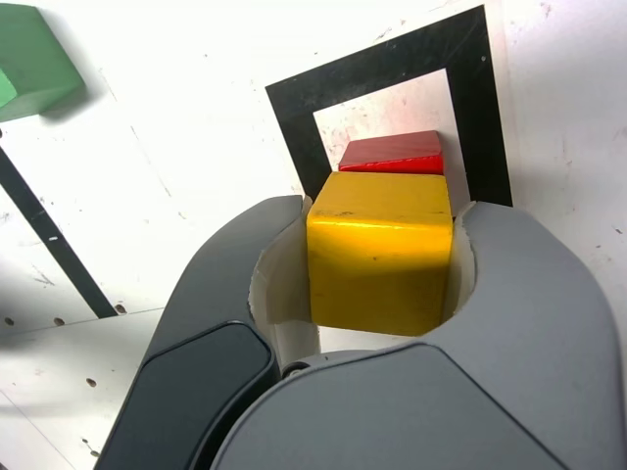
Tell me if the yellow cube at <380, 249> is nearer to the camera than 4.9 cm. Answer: no
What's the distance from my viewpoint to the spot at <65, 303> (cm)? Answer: around 28.5 cm
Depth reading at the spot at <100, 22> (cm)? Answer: around 18.2 cm
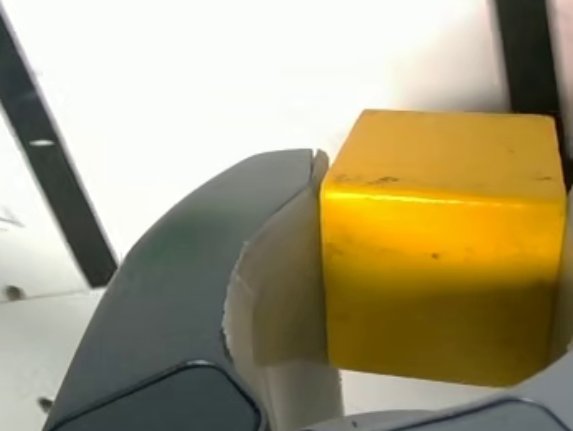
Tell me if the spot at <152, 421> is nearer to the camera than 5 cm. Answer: no
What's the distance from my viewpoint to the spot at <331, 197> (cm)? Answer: around 10.7 cm
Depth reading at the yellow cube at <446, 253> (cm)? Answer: around 10.5 cm
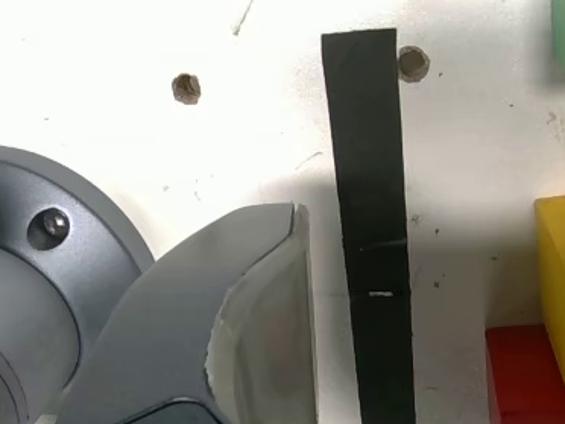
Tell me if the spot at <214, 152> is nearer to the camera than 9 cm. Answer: no
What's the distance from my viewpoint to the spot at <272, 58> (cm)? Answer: around 16.8 cm
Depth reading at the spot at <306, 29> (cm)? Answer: around 16.3 cm
